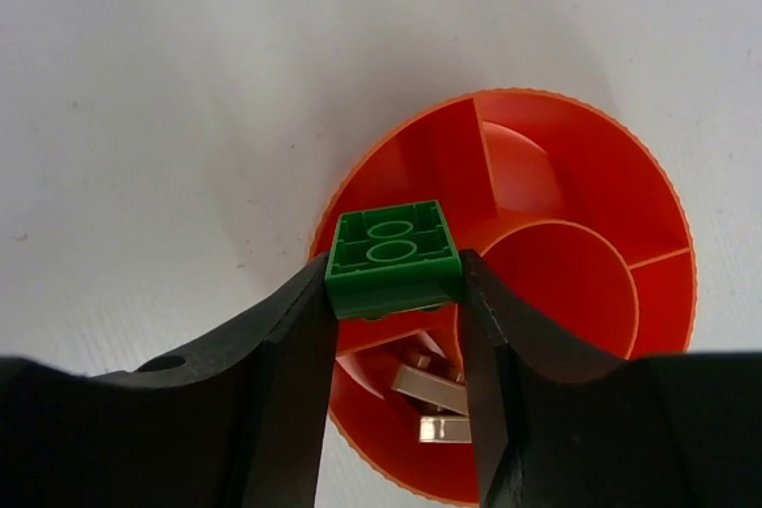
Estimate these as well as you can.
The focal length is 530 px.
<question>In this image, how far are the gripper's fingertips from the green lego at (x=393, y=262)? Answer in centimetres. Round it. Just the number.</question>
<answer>2</answer>
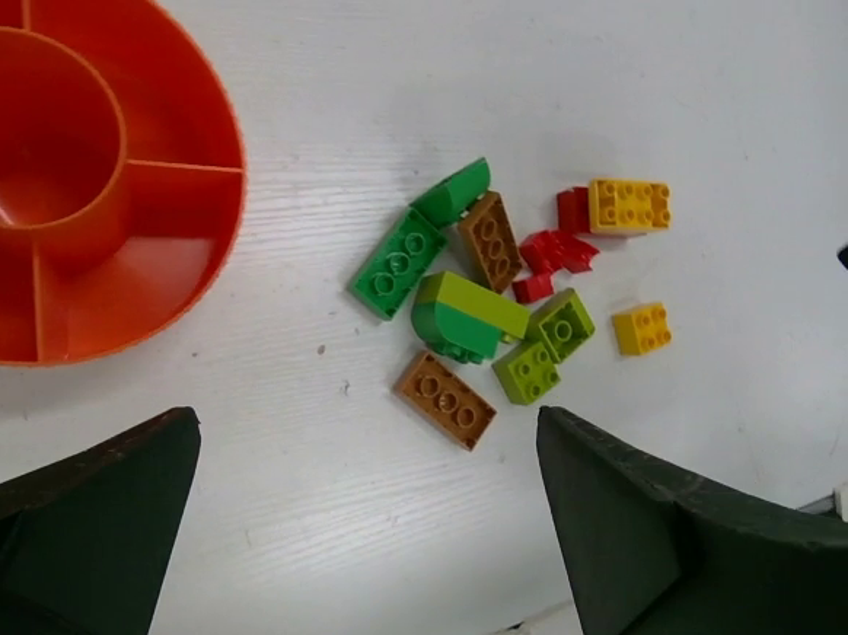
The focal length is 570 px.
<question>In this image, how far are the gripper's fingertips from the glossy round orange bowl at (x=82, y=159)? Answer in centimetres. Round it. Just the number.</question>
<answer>21</answer>
